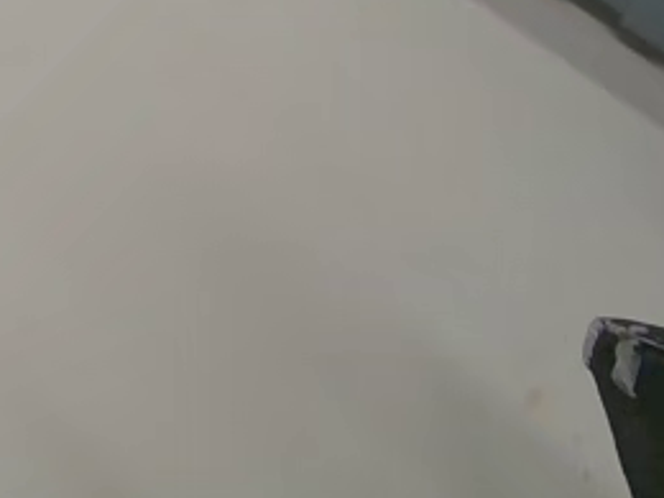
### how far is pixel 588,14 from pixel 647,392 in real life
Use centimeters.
14.0 centimeters.

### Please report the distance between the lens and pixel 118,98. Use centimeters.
19.5 centimeters.

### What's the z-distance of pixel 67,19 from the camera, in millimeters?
202 millimeters.

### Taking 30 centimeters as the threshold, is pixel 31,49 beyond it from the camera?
No.

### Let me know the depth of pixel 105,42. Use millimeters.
200 millimeters.

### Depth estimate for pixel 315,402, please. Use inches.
6.8 inches.

